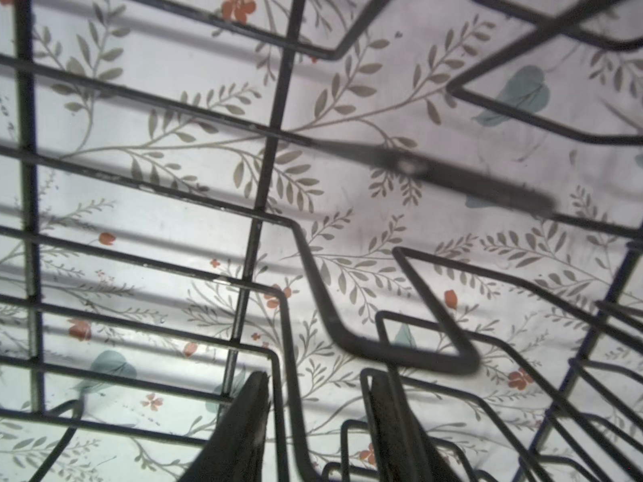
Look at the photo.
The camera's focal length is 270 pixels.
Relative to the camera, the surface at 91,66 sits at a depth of 0.102 m.
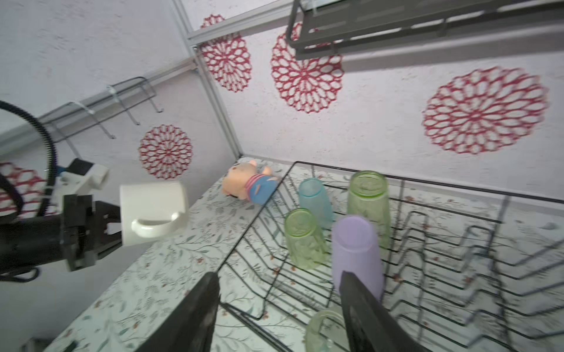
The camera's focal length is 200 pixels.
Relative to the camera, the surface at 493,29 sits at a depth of 0.313 m.
